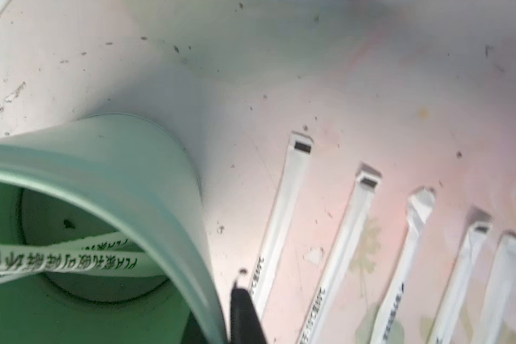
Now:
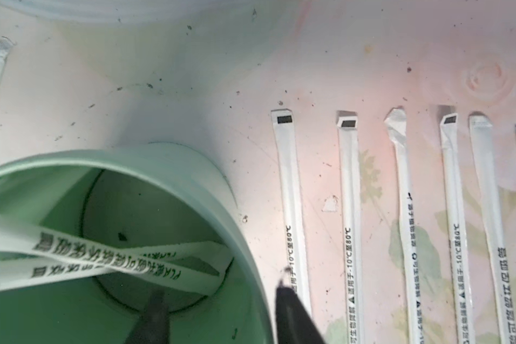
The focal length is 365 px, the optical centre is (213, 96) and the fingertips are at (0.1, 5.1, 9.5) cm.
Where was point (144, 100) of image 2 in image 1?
[165, 61]
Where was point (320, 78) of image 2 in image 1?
[359, 120]
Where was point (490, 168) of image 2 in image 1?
[503, 299]
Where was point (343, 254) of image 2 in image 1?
[307, 312]
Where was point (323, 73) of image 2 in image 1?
[363, 116]
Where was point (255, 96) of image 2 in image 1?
[281, 109]
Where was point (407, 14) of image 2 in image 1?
[483, 93]
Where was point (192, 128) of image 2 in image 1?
[199, 114]
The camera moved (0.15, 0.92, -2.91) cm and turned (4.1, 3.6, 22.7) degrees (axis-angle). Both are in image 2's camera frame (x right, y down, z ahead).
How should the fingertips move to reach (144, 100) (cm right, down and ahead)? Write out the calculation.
In image 1: (165, 61)
Lens distortion: small, but non-square pixels can throw off triangulation
Estimated depth ≈ 25.8 cm
Right of the camera = (x - centre x) × depth / focal length = (144 - 213) × 25.8 / 365 = -4.9 cm
Down from the camera = (y - centre y) × depth / focal length = (100 - 96) × 25.8 / 365 = 0.3 cm
Offset = (right, down, depth) - fingertips = (-4.9, 0.3, 25.8) - (0.1, 5.1, 9.5) = (-5.0, -4.8, 16.3) cm
Between the fingers? no
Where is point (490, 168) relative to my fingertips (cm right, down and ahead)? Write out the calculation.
In image 1: (503, 299)
Lens distortion: small, but non-square pixels can throw off triangulation
Estimated depth ≈ 25.7 cm
Right of the camera ≈ 19.6 cm
Down from the camera ≈ 4.7 cm
Offset = (right, down, depth) - fingertips = (19.6, 4.7, 25.7) - (0.1, 5.1, 9.5) = (19.5, -0.4, 16.2) cm
Between the fingers? no
